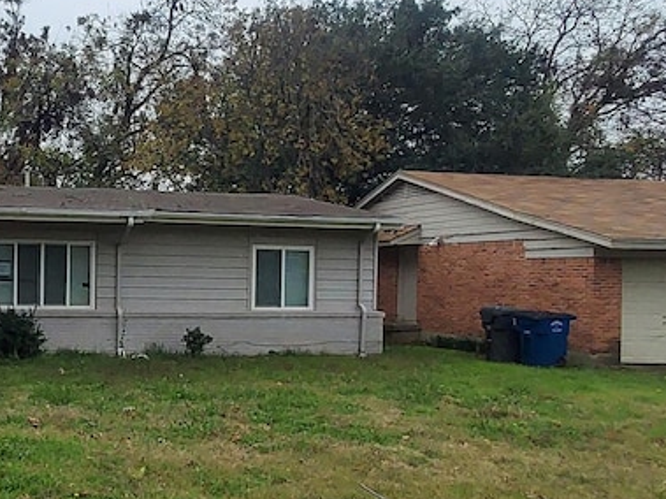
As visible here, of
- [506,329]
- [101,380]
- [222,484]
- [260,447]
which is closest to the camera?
[222,484]

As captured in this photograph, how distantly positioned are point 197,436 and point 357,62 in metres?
19.6

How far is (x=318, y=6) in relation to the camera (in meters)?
26.3

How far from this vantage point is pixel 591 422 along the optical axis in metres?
9.31

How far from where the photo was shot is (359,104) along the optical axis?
81.7 feet

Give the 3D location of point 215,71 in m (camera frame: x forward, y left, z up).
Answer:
(24.15, 3.62, 5.43)

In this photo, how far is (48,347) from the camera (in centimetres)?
1190

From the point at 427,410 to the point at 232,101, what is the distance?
15206mm

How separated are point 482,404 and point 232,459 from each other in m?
4.36

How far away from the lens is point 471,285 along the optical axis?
17.5m

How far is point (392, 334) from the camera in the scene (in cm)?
1776

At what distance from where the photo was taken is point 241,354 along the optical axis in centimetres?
1339

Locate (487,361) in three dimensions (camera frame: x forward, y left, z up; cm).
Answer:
(1474, -246, -192)

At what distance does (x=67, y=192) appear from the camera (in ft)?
47.6

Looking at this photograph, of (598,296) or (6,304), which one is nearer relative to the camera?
(6,304)

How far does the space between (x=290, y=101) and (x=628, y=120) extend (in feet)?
49.2

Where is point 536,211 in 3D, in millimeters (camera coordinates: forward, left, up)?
(16575, -3604, 702)

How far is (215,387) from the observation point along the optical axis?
994cm

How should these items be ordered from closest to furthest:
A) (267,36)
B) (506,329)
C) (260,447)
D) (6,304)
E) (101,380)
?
1. (260,447)
2. (101,380)
3. (6,304)
4. (506,329)
5. (267,36)

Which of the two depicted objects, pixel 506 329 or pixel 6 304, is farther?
pixel 506 329

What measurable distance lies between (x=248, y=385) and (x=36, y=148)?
16606mm

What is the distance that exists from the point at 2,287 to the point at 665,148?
26.1m

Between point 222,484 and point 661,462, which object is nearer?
point 222,484
